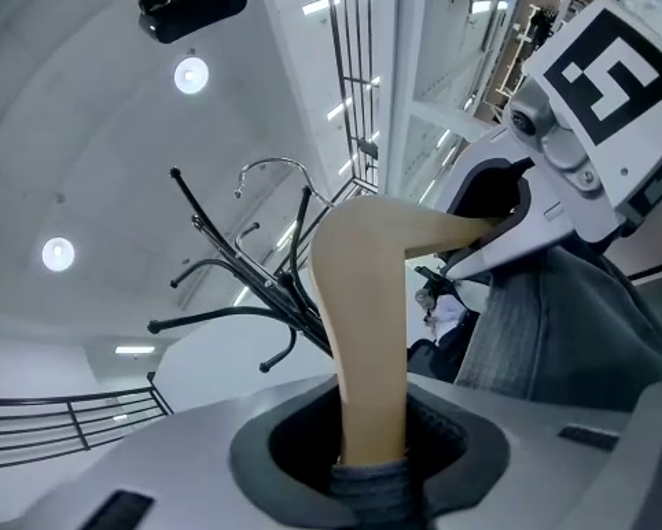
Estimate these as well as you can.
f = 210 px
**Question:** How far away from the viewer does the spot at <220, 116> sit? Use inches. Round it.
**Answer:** The depth is 147 in.

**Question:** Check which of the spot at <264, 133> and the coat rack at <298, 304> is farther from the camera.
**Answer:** Probably the spot at <264, 133>.

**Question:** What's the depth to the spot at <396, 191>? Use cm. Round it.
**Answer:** The camera is 446 cm from the spot at <396, 191>.

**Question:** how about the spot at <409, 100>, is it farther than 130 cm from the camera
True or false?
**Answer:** True.

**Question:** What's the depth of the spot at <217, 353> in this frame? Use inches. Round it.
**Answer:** I'd estimate 105 in.

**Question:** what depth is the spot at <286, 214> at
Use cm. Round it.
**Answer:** Maybe 733 cm.

